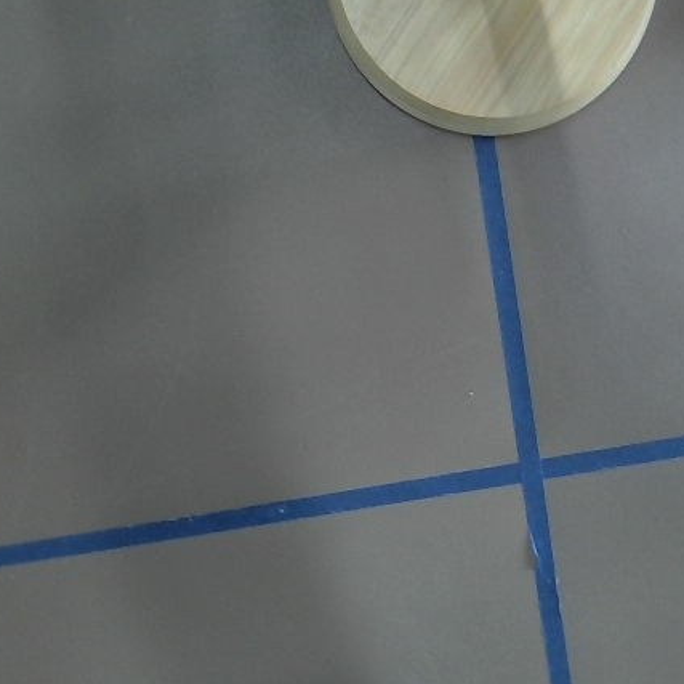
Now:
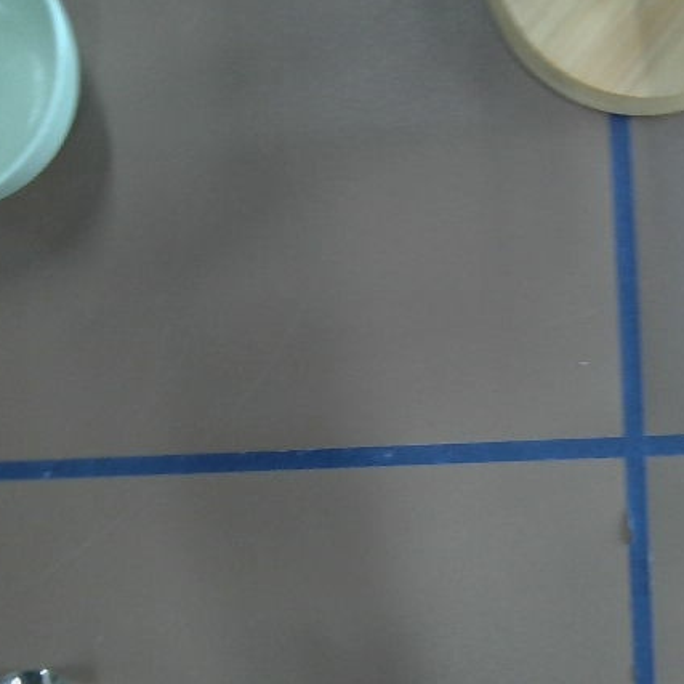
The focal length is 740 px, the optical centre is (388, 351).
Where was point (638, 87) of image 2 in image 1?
[498, 107]
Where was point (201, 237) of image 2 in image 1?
[59, 303]
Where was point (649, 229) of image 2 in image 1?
[525, 251]
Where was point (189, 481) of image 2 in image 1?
[78, 559]
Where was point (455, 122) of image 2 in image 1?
[316, 158]
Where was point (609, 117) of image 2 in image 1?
[473, 139]
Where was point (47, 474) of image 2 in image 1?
out of view
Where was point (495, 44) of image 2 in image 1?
[349, 72]
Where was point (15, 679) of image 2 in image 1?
out of view
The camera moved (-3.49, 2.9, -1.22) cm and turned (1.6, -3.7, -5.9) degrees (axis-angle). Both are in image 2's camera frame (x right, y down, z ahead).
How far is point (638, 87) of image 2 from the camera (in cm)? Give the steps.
Same point in image 1: (498, 107)
Lens distortion: small
Corrected for the turn = (498, 107) rotated by (-1.6, 3.7, 5.9) degrees = (570, 142)
Shift in x = 570 - 638 = -68 px
Pixels from centre = 570 - 388 = 182 px
Depth = (focal length * move right - pixels from centre * move ahead) / shift = (740 * (-3.49) - 182 * (-1.22)) / (-68) = (-2582.6 - (-222.04)) / (-68) = -2360.56 / (-68) = 34.7 cm
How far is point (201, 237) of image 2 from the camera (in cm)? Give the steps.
Same point in image 1: (59, 303)
Lens distortion: small
Corrected for the turn = (59, 303) rotated by (-1.6, 3.7, 5.9) degrees = (121, 294)
Shift in x = 121 - 201 = -80 px
Pixels from centre = 121 - 388 = -267 px
Depth = (focal length * move right - pixels from centre * move ahead) / shift = (740 * (-3.49) - (-267) * (-1.22)) / (-80) = (-2582.6 - 325.74) / (-80) = -2908.34 / (-80) = 36.4 cm
